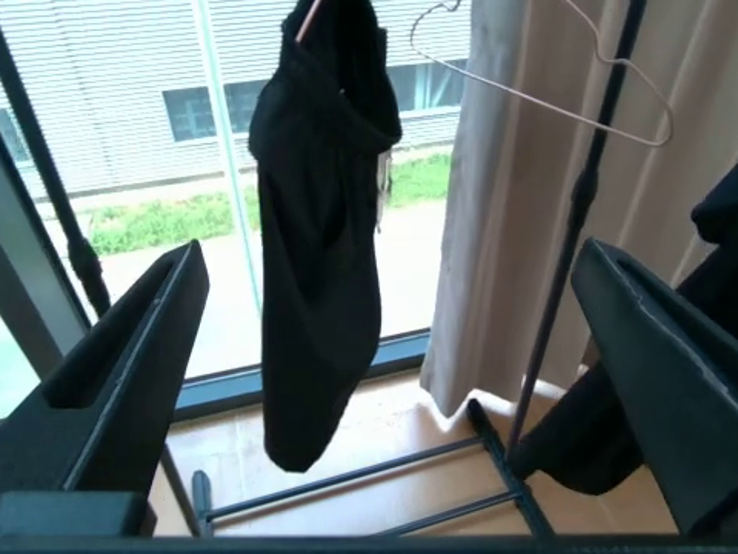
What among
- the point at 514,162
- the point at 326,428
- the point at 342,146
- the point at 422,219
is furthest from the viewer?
the point at 422,219

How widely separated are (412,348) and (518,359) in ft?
1.066

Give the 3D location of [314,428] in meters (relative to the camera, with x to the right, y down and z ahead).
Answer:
(-0.081, 0.229, 0.761)

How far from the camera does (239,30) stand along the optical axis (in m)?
0.990

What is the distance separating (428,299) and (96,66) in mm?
1050

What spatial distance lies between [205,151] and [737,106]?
3.690 ft

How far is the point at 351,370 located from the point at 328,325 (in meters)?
0.103

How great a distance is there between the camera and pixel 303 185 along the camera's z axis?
57.3cm

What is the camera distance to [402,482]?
1.277 metres

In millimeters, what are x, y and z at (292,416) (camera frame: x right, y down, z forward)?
(-111, 205, 741)

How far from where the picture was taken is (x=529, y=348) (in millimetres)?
1361

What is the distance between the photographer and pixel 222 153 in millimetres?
1164

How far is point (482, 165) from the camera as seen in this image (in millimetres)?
1031

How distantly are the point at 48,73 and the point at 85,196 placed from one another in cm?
27.6

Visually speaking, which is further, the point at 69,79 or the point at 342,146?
the point at 69,79

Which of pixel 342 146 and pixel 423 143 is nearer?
pixel 342 146

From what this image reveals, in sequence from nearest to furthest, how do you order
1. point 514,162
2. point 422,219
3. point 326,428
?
1. point 326,428
2. point 514,162
3. point 422,219

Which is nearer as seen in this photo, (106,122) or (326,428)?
(326,428)

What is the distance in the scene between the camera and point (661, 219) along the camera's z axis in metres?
1.153

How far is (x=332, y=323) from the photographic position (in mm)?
659

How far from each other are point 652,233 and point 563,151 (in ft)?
1.096

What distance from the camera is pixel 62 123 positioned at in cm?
103.6

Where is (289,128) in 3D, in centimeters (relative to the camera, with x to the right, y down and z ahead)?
(-8.6, -16.3, 55.1)
